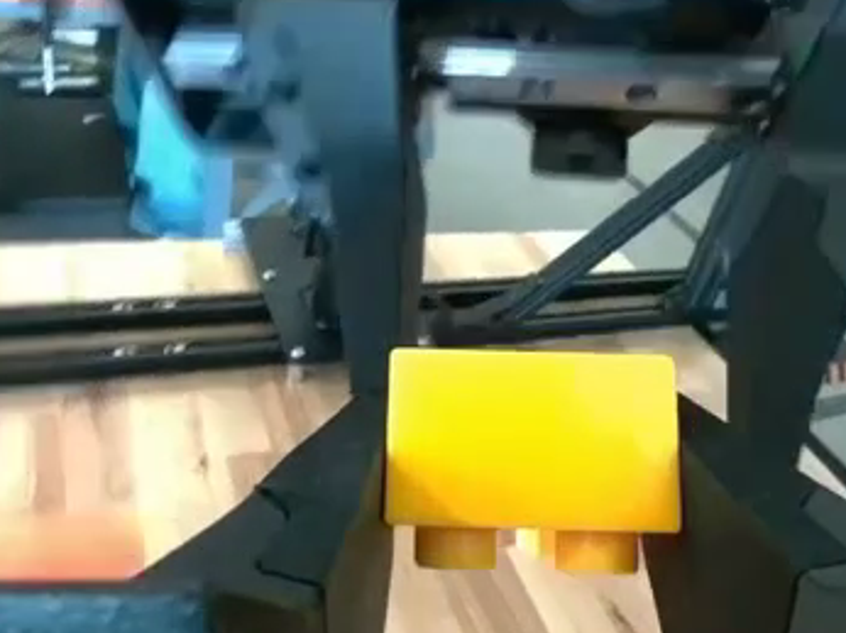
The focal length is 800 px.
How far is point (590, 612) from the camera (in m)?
0.511
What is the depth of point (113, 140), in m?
2.424
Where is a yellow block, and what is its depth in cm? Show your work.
Location: (531, 433)
Endpoints: (386, 437), (677, 443)
Span in the image = √((677 − 386)² + (443 − 437)²) = 291 px
Real span ≈ 3.3 cm
Distance = focal length × real span ÷ span in the image = 800 × 3.3 ÷ 291 = 9.1 cm
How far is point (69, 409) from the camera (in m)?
0.566
